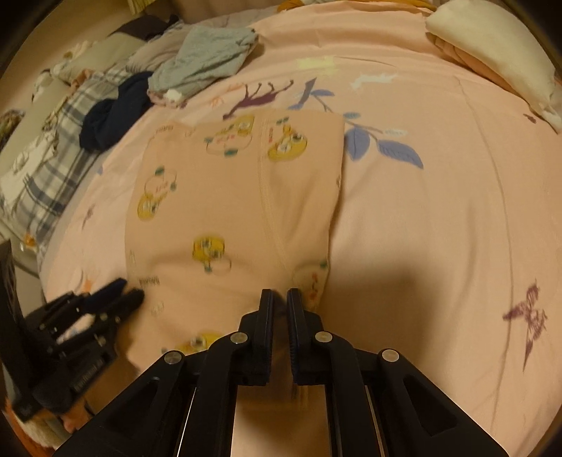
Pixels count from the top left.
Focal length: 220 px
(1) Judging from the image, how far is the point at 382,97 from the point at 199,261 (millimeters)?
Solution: 241 millimeters
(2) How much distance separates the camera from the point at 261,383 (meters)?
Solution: 0.063 meters
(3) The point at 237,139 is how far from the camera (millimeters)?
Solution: 155 millimeters
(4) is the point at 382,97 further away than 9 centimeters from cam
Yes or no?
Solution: yes
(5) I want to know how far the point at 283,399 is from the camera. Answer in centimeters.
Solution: 9.3 centimeters
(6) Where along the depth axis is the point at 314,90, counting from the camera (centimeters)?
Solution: 21.5 centimeters
